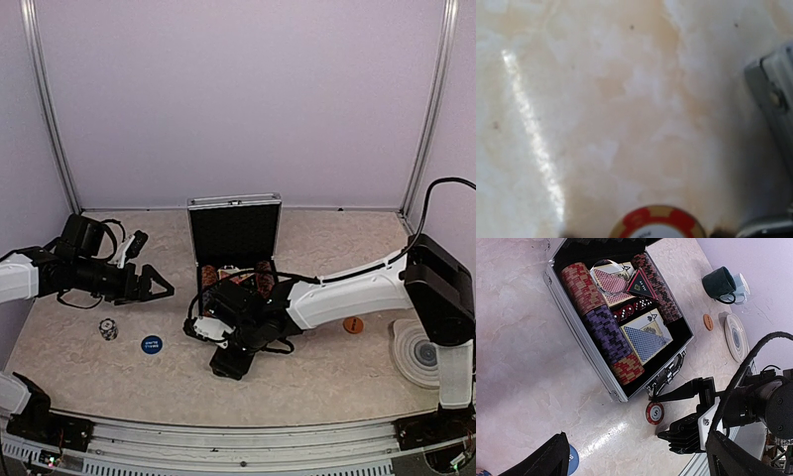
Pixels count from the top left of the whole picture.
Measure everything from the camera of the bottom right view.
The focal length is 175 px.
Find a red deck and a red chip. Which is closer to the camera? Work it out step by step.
Red deck: at (612, 285), depth ≈ 24.0 cm
Red chip: at (654, 412), depth ≈ 28.1 cm
Depths: 24.0 < 28.1
Answer: red deck
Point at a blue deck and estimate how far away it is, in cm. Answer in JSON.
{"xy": [647, 340], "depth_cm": 26.6}
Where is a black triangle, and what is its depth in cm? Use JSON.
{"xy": [641, 285], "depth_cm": 27.5}
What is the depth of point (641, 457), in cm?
24.9
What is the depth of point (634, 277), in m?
0.264
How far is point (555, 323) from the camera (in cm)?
20.9
